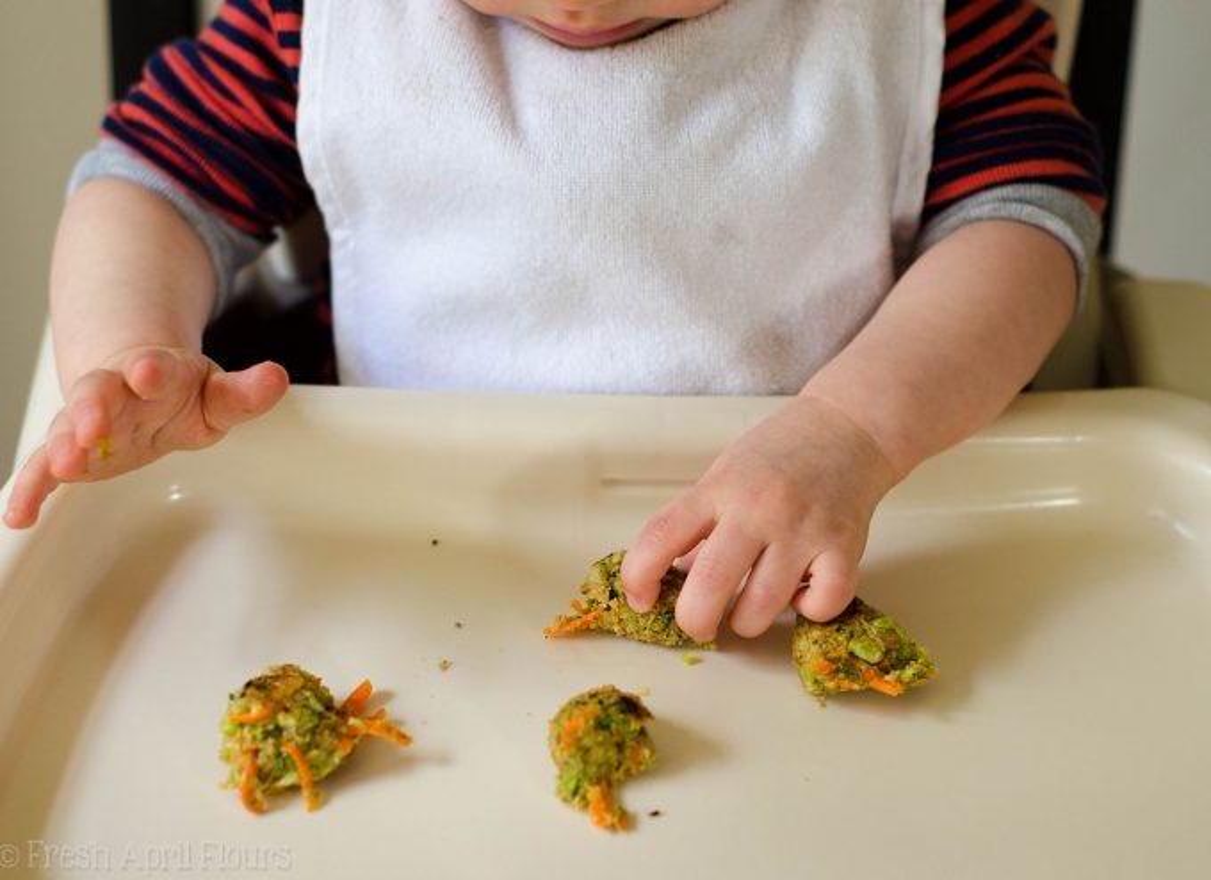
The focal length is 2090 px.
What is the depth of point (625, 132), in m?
0.732
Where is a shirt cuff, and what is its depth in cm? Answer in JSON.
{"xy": [186, 205], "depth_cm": 76.2}
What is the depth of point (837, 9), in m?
0.739
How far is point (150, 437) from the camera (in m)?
0.606
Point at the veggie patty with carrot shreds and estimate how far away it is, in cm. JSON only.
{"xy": [294, 733], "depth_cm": 54.9}
